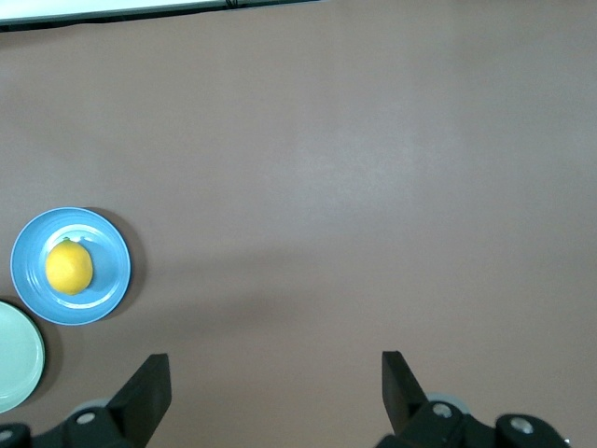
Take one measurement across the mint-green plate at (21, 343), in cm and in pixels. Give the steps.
Real span ≈ 14.9 cm
Opposite edges: (22, 313), (22, 401)
Apparent span = 401 − 313 = 88 px
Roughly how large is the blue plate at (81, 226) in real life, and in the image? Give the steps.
Real span ≈ 19.3 cm
Opposite edges: (11, 266), (130, 266)
Apparent span = 130 − 11 = 119 px
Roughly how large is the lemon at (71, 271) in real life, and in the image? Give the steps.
Real span ≈ 7.5 cm
Opposite edges: (51, 251), (86, 286)
Apparent span = √((86 − 51)² + (286 − 251)²) = 49 px
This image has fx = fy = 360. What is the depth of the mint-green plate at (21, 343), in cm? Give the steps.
Depth = focal length × real span / apparent span = 360 × 14.9 / 88 = 61.0 cm
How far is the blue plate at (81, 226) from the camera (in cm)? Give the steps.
Depth = focal length × real span / apparent span = 360 × 19.3 / 119 = 58.4 cm
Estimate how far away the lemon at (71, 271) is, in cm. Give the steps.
Depth = focal length × real span / apparent span = 360 × 7.5 / 49 = 55.1 cm
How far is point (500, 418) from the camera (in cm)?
10.1
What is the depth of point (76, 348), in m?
0.63
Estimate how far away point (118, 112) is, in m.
0.61
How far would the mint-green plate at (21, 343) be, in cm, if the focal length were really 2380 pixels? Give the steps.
Depth = focal length × real span / apparent span = 2380 × 14.9 / 88 = 403.0 cm
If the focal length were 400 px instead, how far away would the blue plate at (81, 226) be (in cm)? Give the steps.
Depth = focal length × real span / apparent span = 400 × 19.3 / 119 = 64.9 cm
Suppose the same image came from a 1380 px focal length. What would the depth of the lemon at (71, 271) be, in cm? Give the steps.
Depth = focal length × real span / apparent span = 1380 × 7.5 / 49 = 211.2 cm
